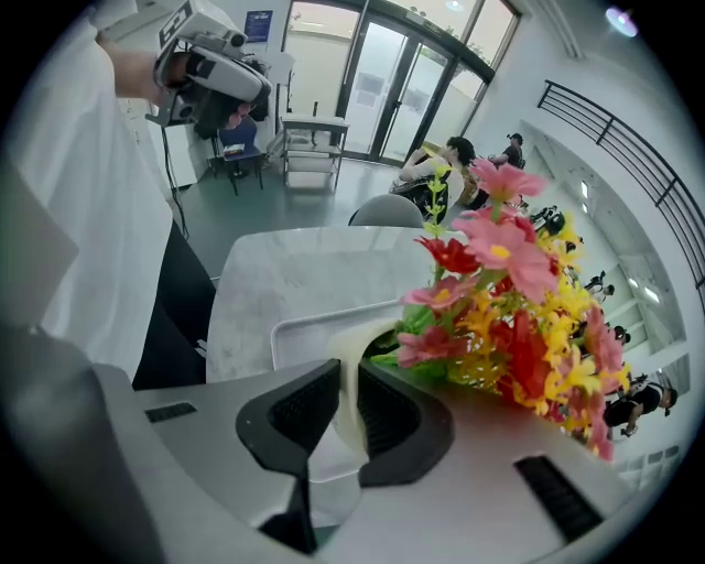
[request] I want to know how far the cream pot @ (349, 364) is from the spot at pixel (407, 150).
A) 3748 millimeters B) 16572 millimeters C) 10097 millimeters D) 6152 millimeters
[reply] A
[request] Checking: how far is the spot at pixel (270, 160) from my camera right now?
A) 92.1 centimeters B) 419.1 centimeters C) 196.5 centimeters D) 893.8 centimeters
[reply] C
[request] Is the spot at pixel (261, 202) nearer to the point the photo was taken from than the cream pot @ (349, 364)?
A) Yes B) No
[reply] B
